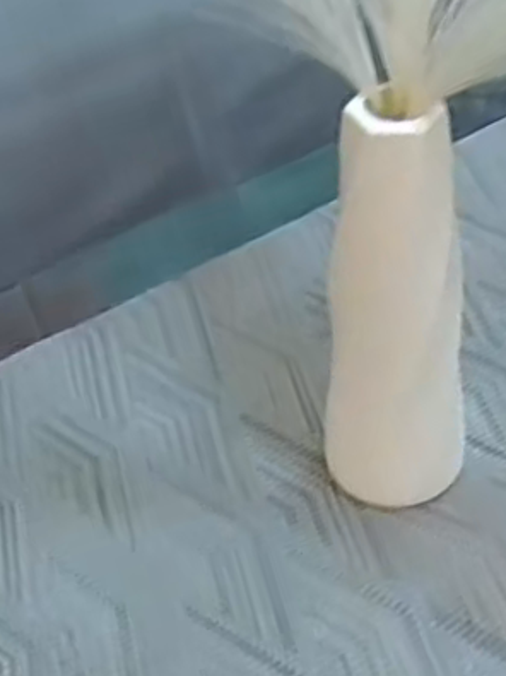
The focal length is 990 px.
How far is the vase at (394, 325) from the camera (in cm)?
44.0
